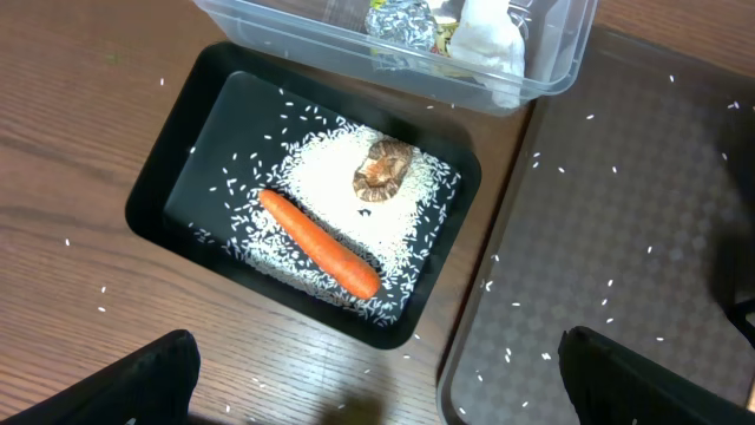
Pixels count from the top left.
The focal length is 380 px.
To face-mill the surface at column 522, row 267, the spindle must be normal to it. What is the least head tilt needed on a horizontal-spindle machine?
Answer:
Around 90 degrees.
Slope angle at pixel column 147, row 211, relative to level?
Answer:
Around 48 degrees.
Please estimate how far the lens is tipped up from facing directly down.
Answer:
Around 3 degrees.
